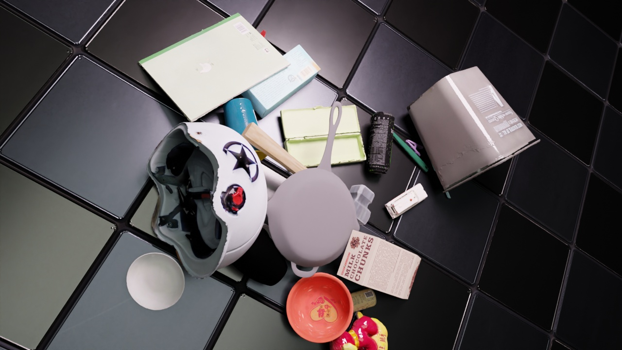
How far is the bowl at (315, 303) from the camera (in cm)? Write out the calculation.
Endpoints: (319, 272), (319, 343)
Physical size ≈ 14.0 cm
Apparent size = 343 − 272 = 71 px
Focal length ≈ 450 px
Distance = focal length × physical size / apparent size = 450 × 14.0 / 71 = 88.7 cm
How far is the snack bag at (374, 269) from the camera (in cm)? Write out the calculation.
Endpoints: (343, 253), (415, 276)
Physical size ≈ 15.7 cm
Apparent size = √((415 − 343)² + (276 − 253)²) = 76 px
Distance = focal length × physical size / apparent size = 450 × 15.7 / 76 = 93.0 cm
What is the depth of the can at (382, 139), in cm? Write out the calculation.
Endpoints: (383, 112), (376, 173)
Physical size ≈ 14.2 cm
Apparent size = √((383 − 376)² + (173 − 112)²) = 61 px
Distance = focal length × physical size / apparent size = 450 × 14.2 / 61 = 104.8 cm
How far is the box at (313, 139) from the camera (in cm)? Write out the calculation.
Endpoints: (284, 136), (362, 137)
Physical size ≈ 17.4 cm
Apparent size = √((362 − 284)² + (137 − 136)²) = 78 px
Distance = focal length × physical size / apparent size = 450 × 17.4 / 78 = 100.4 cm
